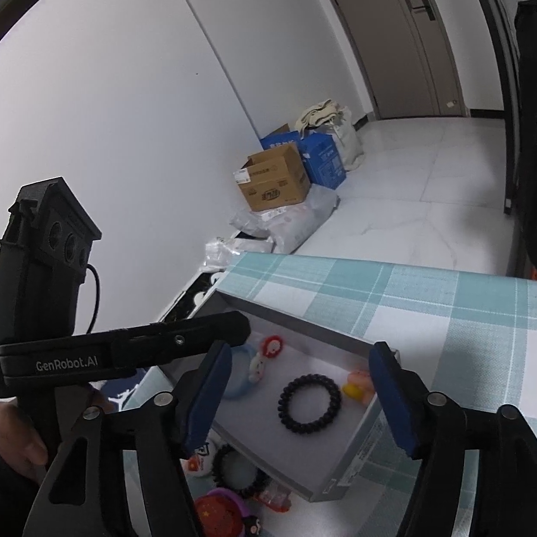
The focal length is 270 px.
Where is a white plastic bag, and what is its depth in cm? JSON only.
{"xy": [292, 224], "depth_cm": 105.4}
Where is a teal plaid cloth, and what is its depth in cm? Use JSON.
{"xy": [488, 341], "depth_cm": 17.2}
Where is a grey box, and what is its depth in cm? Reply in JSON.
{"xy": [319, 466], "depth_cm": 15.4}
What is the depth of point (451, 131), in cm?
146.6
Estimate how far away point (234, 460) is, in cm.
17.7
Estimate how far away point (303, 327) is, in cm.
19.4
